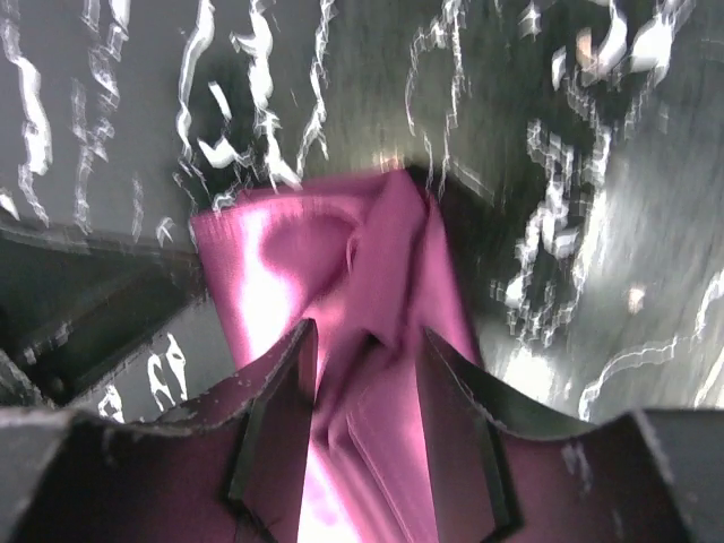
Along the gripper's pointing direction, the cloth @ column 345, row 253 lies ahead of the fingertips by 32 mm.
